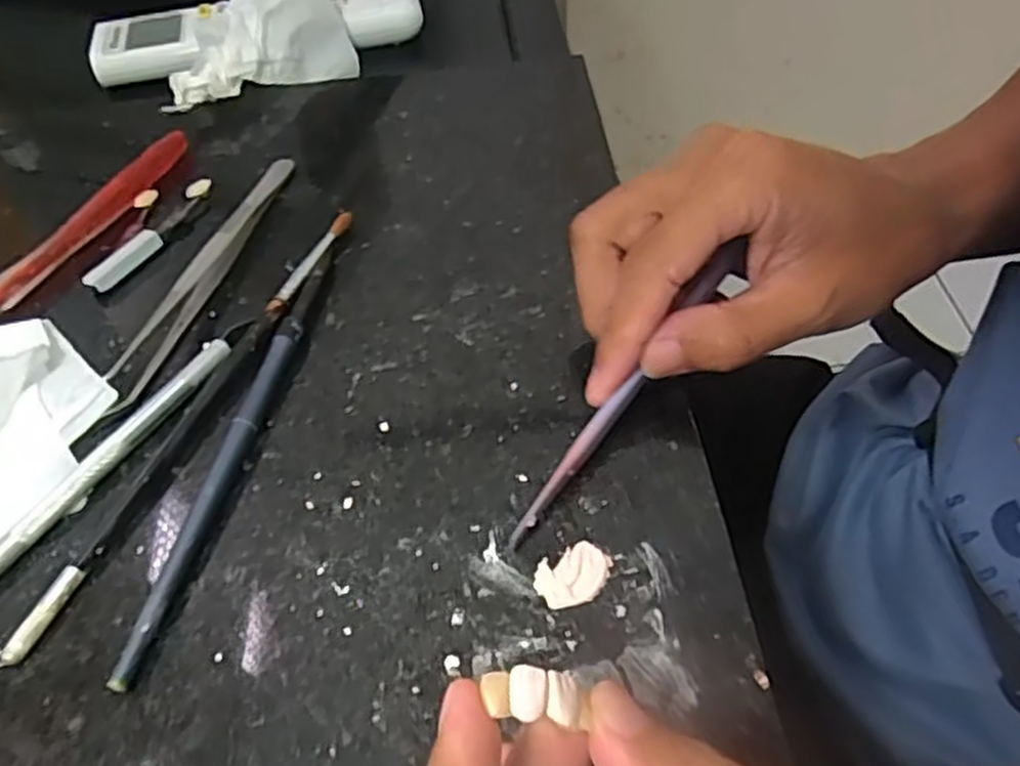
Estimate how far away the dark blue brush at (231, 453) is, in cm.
26.4
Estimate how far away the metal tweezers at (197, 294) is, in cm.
30.3
